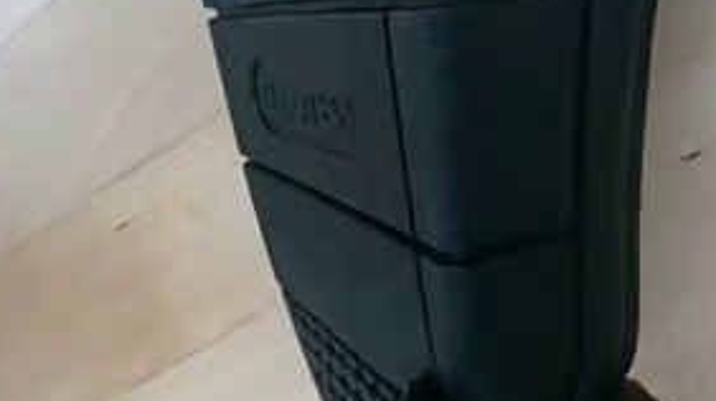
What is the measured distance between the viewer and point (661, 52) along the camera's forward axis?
0.157 m

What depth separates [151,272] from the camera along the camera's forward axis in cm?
20.6

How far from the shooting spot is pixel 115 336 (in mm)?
210

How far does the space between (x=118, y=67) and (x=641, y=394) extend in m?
0.158

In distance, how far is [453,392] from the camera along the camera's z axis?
93 mm

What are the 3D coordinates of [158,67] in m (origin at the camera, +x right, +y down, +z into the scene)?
(-0.047, -0.031, 0.204)

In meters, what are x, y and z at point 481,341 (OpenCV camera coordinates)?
(0.014, 0.016, 0.090)

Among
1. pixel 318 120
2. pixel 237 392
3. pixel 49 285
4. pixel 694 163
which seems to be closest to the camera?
pixel 318 120

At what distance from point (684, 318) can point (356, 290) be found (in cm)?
7.7

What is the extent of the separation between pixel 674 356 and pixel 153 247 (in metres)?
0.124

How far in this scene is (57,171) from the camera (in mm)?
217

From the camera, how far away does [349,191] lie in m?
0.109

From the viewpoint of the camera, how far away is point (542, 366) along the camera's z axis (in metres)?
0.091

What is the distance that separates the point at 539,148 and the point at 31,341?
0.584 feet

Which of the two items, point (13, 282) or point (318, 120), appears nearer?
point (318, 120)

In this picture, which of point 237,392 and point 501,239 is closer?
point 501,239

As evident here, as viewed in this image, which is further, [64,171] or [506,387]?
[64,171]

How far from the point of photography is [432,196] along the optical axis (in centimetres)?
8.8

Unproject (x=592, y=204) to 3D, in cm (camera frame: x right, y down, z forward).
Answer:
(2.5, 0.0, 8.6)

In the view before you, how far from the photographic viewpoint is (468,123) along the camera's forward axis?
84 millimetres

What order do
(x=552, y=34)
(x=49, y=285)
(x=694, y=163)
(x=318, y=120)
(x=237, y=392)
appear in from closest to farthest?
(x=552, y=34) < (x=318, y=120) < (x=694, y=163) < (x=237, y=392) < (x=49, y=285)

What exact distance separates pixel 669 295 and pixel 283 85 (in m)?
0.087
